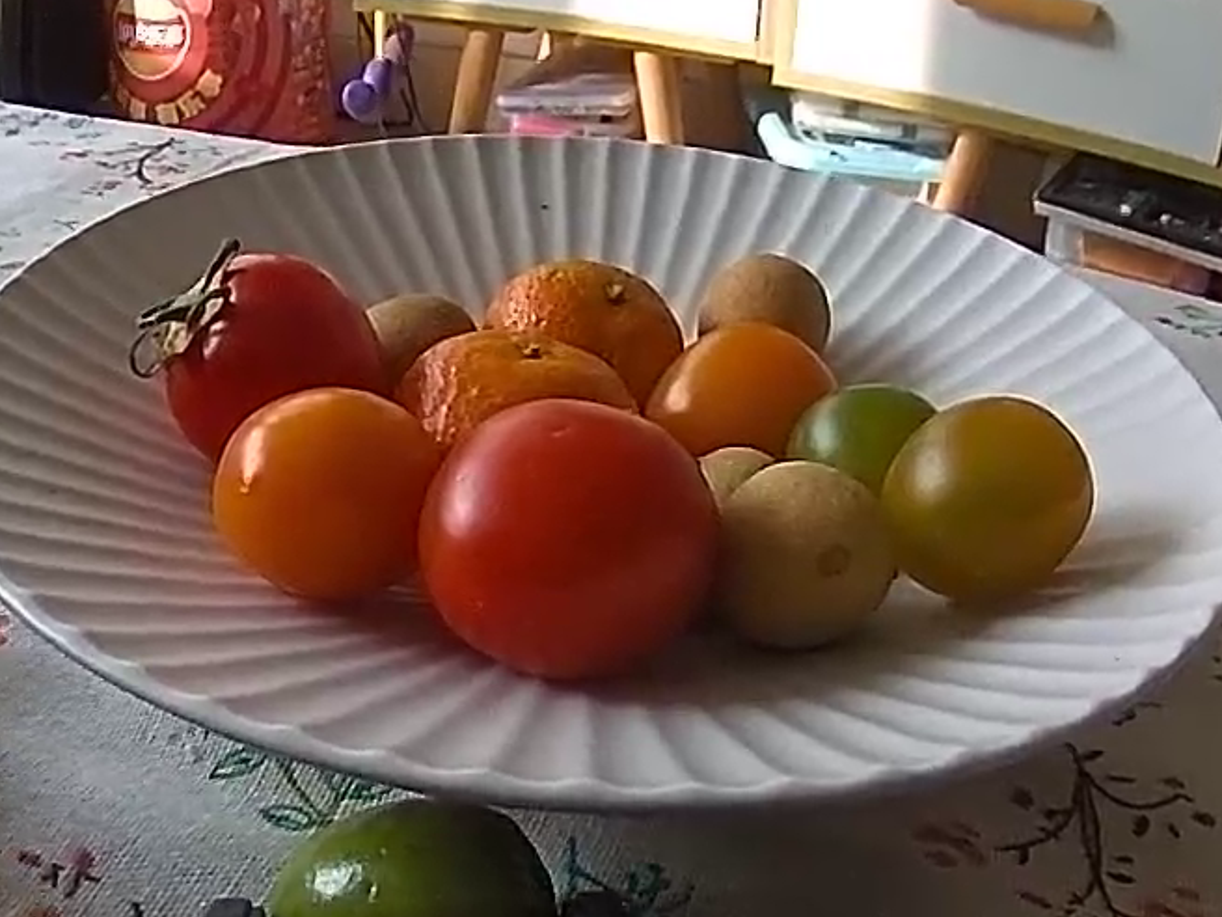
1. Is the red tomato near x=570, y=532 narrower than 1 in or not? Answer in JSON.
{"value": false}
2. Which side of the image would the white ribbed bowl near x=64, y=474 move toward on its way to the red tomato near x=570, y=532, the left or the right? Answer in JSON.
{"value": "right"}
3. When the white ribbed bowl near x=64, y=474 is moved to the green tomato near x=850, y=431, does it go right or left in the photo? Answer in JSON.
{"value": "right"}
